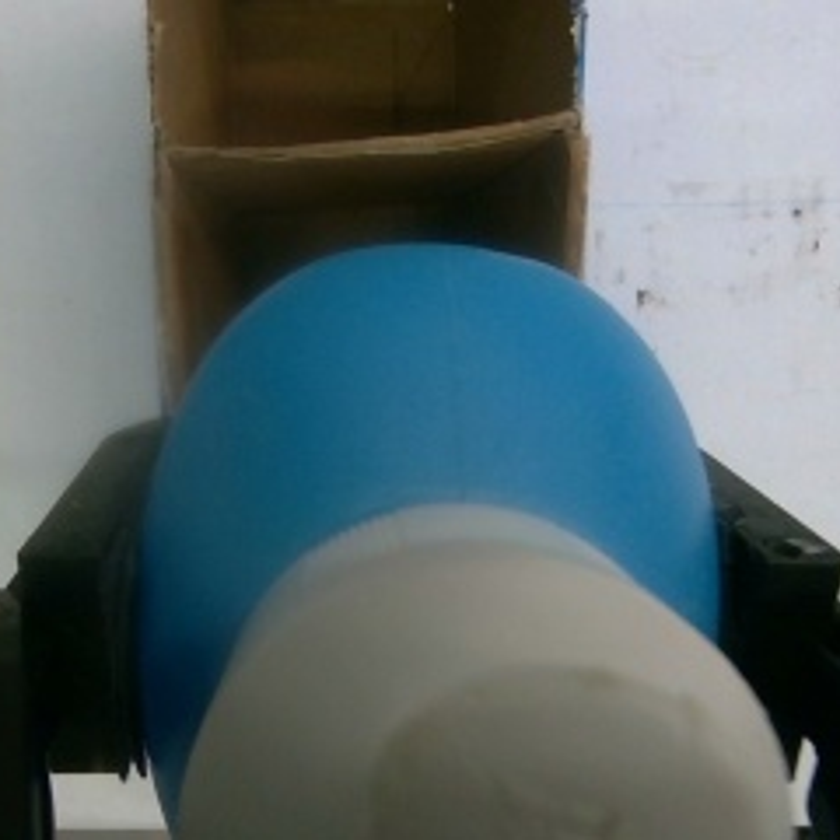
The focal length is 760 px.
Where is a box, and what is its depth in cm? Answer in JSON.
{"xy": [365, 106], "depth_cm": 32.7}
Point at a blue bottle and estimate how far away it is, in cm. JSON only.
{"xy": [428, 421], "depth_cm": 7.3}
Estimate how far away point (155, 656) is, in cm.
7.7
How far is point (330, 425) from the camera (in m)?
0.074
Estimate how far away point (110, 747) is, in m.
0.076
